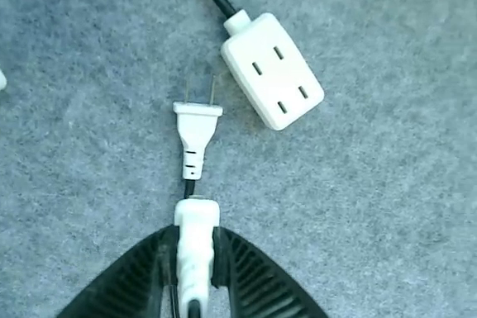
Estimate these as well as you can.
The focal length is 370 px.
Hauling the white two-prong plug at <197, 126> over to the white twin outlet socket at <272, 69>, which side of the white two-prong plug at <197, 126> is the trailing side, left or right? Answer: left
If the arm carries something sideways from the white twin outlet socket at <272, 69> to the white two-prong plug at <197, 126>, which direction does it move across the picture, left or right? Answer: left
